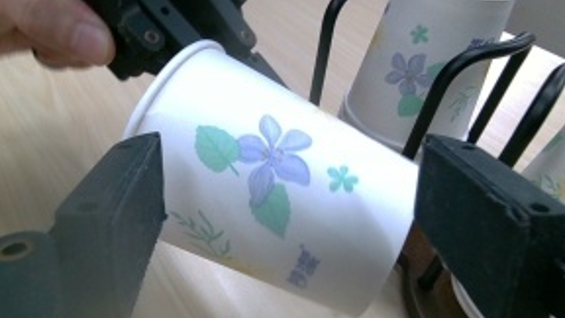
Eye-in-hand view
How wide do my fingers need to spread to hold the paper cup seen at <289, 191> (cm)?
Answer:
5.7 centimetres.
Find the depth of the paper cup seen at <289, 191>. [cm]
Answer:
12.0 centimetres.
Give me the longest visible dimension of the paper cup seen at <289, 191>. [cm]
Answer:
8.5 centimetres.
